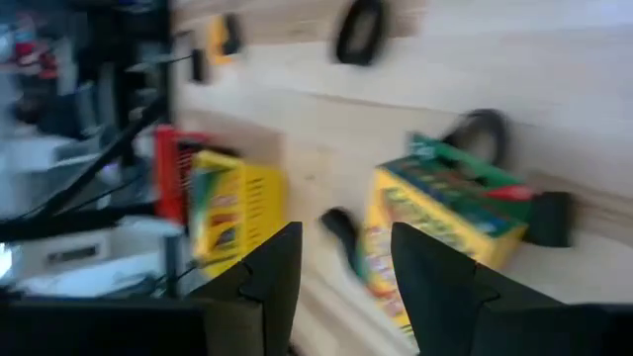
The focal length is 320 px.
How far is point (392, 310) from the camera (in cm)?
20.8
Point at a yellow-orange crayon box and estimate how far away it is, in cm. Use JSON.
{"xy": [422, 197], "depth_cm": 16.3}
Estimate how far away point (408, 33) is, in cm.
20.9
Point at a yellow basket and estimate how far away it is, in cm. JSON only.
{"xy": [240, 206], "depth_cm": 30.5}
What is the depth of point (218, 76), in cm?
45.3
